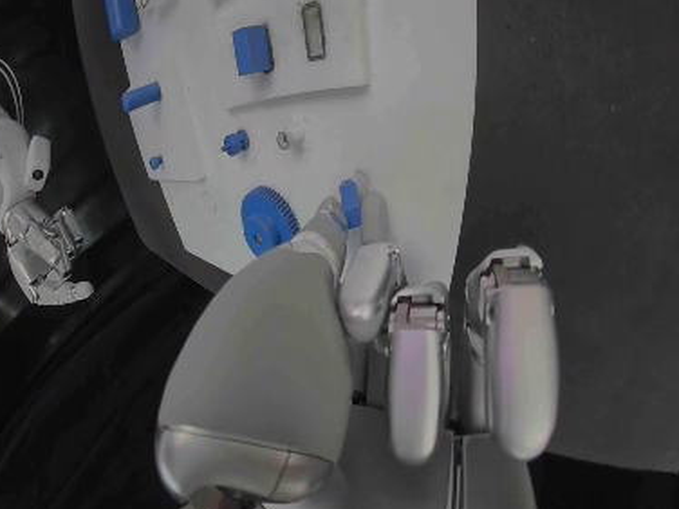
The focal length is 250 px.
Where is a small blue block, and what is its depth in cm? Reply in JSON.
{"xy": [251, 44], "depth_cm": 11.0}
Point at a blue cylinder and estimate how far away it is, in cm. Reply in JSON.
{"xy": [143, 96], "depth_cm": 17.3}
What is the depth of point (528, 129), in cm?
8.3
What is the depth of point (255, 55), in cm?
11.4
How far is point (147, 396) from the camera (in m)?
0.574
